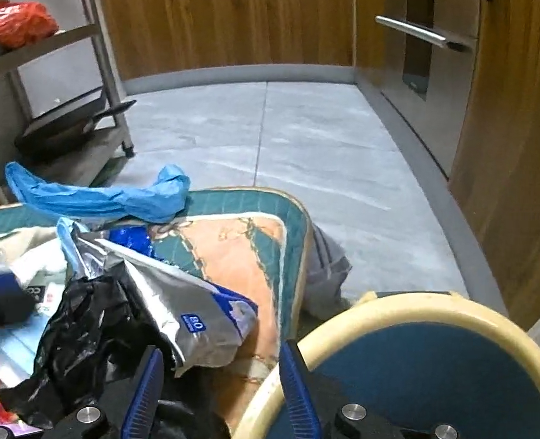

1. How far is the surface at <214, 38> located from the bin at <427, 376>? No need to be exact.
161 cm
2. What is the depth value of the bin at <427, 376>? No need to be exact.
22 cm
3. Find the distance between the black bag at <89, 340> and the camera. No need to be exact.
12 cm
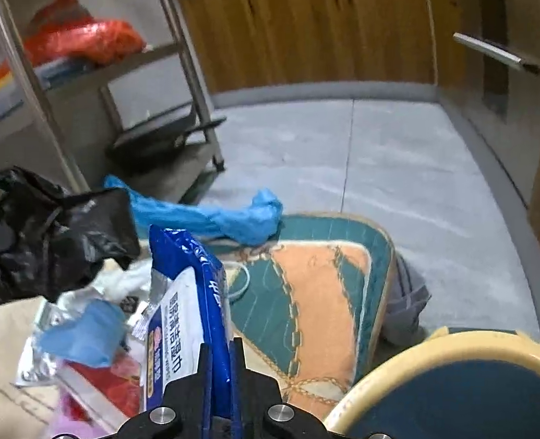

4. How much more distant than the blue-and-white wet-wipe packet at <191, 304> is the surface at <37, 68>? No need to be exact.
28 cm
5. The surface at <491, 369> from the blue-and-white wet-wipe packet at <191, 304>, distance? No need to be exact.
22 cm
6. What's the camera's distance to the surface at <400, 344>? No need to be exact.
46 cm
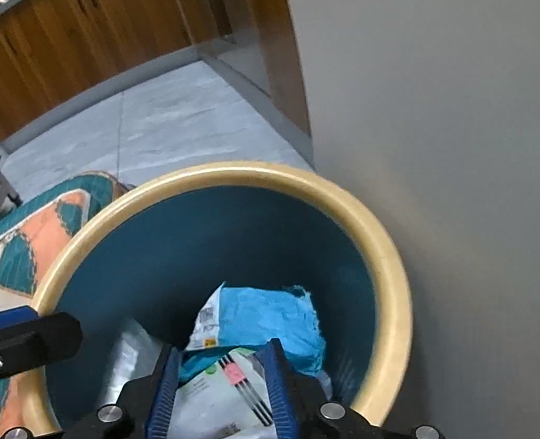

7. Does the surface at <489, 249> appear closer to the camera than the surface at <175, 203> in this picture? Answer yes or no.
yes
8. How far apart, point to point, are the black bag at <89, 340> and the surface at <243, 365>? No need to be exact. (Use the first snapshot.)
11 cm
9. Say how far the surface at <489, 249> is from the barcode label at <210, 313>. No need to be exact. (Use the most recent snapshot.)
22 cm
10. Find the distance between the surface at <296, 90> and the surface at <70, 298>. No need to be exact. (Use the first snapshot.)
145 cm
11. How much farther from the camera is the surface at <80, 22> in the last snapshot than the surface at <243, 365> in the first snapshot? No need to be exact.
96 cm
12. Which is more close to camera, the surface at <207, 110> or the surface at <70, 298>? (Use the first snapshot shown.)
the surface at <70, 298>
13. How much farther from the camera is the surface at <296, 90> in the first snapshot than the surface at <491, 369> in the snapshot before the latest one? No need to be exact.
124 cm
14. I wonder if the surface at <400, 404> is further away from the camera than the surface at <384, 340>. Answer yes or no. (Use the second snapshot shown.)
no
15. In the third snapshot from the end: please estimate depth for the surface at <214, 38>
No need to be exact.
140 cm
